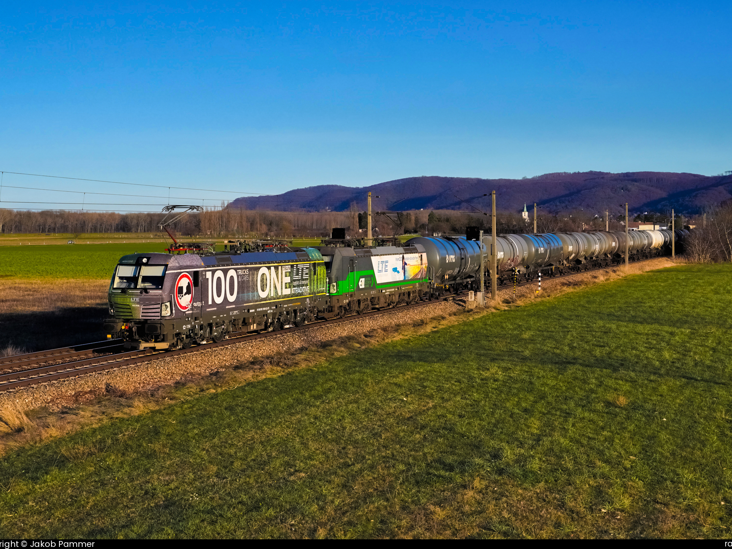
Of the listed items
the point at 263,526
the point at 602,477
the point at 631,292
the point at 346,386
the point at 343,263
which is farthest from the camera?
the point at 631,292

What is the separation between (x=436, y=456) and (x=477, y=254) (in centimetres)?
3379

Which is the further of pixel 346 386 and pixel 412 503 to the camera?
pixel 346 386

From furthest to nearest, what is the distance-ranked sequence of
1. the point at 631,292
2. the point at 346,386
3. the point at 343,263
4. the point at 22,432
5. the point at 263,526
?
the point at 631,292 → the point at 343,263 → the point at 346,386 → the point at 22,432 → the point at 263,526

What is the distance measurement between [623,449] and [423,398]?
5.85 meters

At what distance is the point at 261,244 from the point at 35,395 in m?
13.1

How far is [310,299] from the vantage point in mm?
30345

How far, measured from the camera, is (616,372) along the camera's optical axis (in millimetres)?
21102

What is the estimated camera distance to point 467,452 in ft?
43.5

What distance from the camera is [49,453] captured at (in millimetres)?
13539

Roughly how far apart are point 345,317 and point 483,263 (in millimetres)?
13593

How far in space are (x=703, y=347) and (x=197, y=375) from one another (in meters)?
20.6

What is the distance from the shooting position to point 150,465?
12.7m

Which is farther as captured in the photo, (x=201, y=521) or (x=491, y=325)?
(x=491, y=325)

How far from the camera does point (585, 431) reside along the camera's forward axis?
14657mm

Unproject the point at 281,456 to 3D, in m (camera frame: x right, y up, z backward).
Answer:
(-1.78, -3.85, -13.16)

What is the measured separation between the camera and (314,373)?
21.2m

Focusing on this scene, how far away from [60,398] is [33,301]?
2803 cm

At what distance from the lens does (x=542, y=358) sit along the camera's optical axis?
77.2 ft

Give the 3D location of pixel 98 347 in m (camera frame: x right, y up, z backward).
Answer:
(-10.87, -2.96, -25.41)

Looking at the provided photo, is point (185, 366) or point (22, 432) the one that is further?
point (185, 366)

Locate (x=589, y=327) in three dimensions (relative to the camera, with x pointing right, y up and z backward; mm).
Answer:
(11469, -2720, -31560)

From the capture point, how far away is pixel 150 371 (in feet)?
66.5
